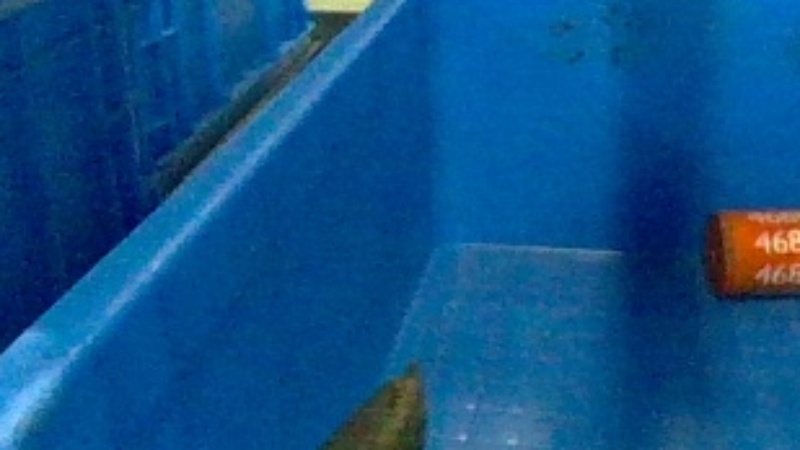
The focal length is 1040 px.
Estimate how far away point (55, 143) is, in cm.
49.6
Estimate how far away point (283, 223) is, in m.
0.310
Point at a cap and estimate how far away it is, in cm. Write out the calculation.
Position in the image: (788, 254)
Endpoints: (789, 212), (791, 294)
Apparent size = sqrt((791 - 789)**2 + (294 - 212)**2) = 82 px
Real size ~ 4.3 cm
Distance from the camera = focal length * real size / apparent size = 1040 * 4.3 / 82 = 54.5 cm
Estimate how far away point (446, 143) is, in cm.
56.2
